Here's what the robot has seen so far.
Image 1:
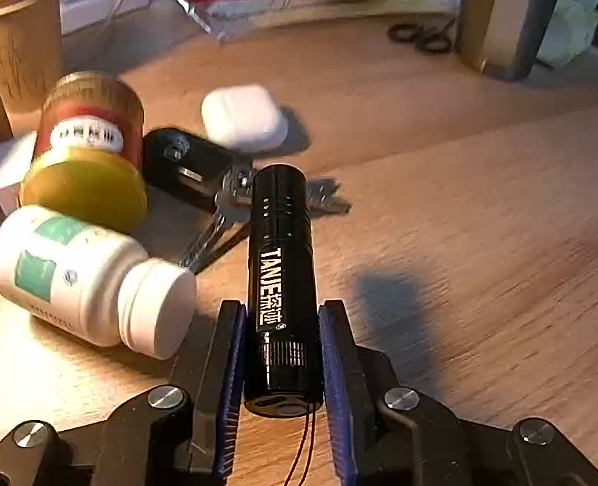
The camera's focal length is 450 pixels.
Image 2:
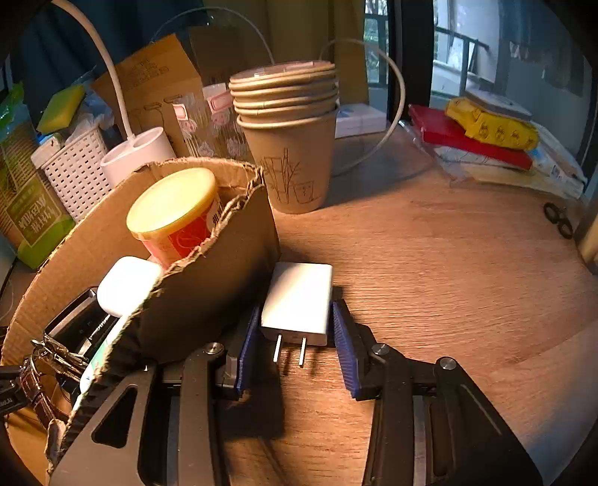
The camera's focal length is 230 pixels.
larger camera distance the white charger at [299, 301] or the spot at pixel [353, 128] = the spot at pixel [353, 128]
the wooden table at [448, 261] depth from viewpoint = 14 cm
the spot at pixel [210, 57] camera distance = 17 cm
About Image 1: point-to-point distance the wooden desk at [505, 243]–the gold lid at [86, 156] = 20 cm
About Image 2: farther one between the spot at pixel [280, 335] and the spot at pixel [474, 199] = the spot at pixel [474, 199]
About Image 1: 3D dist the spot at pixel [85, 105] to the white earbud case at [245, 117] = 9 cm
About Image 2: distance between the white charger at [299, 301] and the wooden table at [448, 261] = 11 cm
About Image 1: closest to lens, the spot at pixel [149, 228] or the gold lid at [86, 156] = the gold lid at [86, 156]
